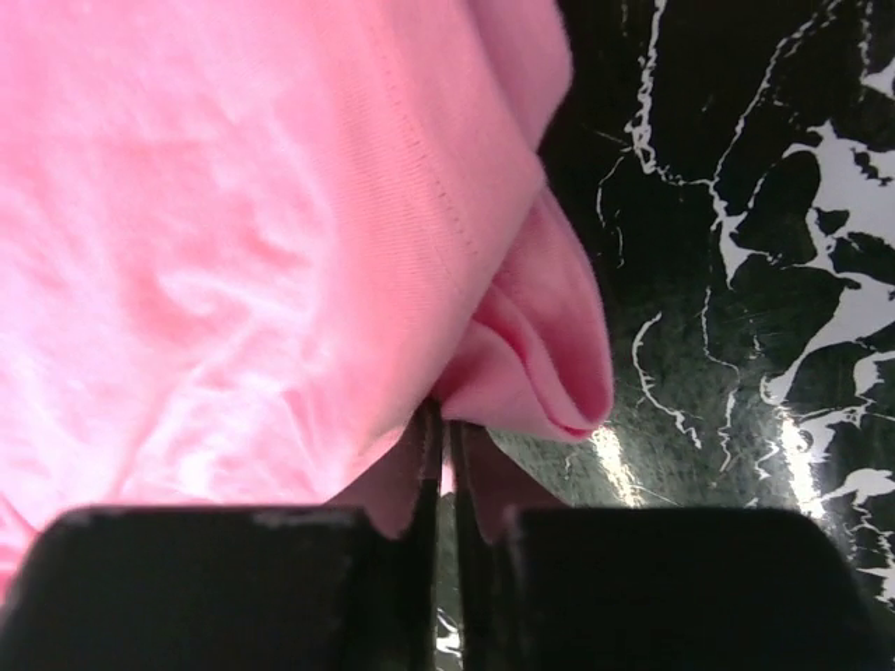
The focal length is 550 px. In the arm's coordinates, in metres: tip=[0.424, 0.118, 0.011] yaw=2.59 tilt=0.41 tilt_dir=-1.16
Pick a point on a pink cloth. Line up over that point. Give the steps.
Pink cloth: pixel (284, 227)
Where the gripper would land: (446, 412)
Offset right in the picture ≈ -0.034 m
Offset up in the picture ≈ 0.053 m
Picture right, in the arm's axes = (cos(yaw), sin(yaw)) = (cos(2.59), sin(2.59)) = (-0.852, 0.524)
Picture up, in the arm's axes = (-sin(yaw), cos(yaw)) = (-0.524, -0.852)
Move = offset right · picture right + offset up · picture up = -0.034 · (-0.852, 0.524) + 0.053 · (-0.524, -0.852) = (0.001, -0.063) m
New position = tip + move = (0.424, 0.118) + (0.001, -0.063) = (0.425, 0.055) m
Distance to move = √(0.001² + (-0.063)²) = 0.063 m
Lined up already (within 0.02 m)? 0.063 ≥ 0.02, so no
